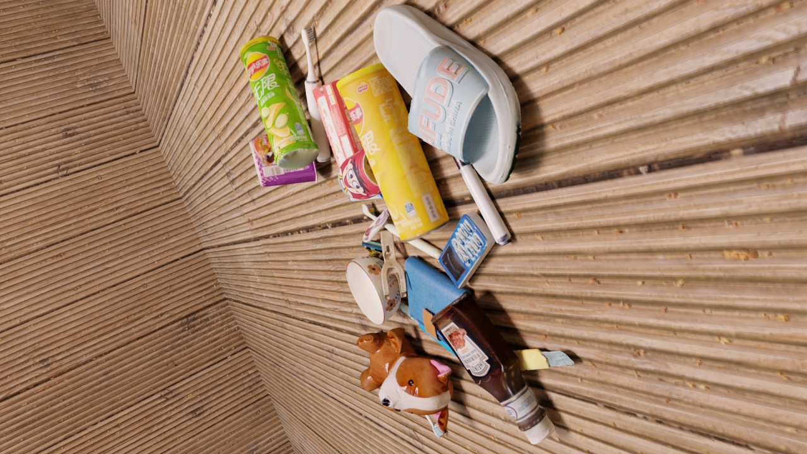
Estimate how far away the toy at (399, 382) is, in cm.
94.3
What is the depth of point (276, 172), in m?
0.955
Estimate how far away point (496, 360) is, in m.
0.695
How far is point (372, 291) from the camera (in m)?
0.911
